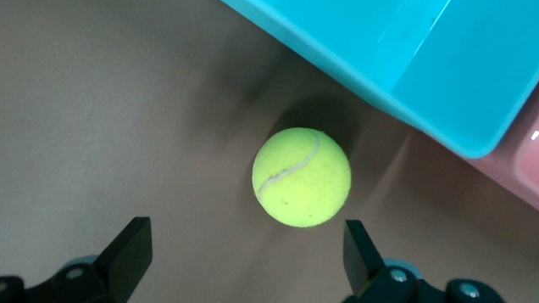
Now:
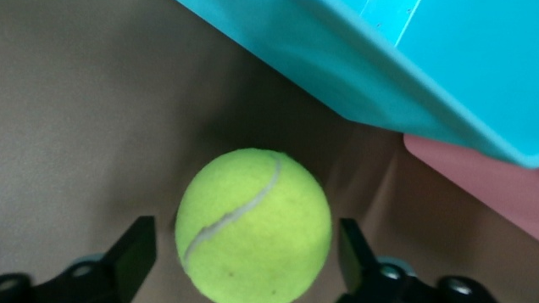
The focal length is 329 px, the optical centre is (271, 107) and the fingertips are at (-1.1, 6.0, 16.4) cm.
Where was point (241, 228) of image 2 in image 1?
[293, 178]
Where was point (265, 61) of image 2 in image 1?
[302, 56]
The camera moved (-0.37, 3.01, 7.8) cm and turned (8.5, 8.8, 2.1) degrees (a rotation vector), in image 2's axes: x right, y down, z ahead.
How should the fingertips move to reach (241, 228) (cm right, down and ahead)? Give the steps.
Match in image 1: (293, 178)
Lens distortion: small
Without the rotation = (293, 178) rotated by (-8.5, -8.8, -2.1) degrees = (246, 231)
Parallax in x = 246 - 241 = 5 px, too small to triangulate
Estimated depth: about 11.8 cm
Right of the camera = (x - centre x) * depth / focal length = (241 - 271) * 11.8 / 329 = -1.1 cm
Down from the camera = (y - centre y) * depth / focal length = (228 - 107) * 11.8 / 329 = 4.3 cm
From the fingertips = (right, down, depth) - fingertips = (-1.1, 4.3, 11.8) - (-1.1, 6.0, 16.4) = (0.0, -1.7, -4.6) cm
Between the fingers? no
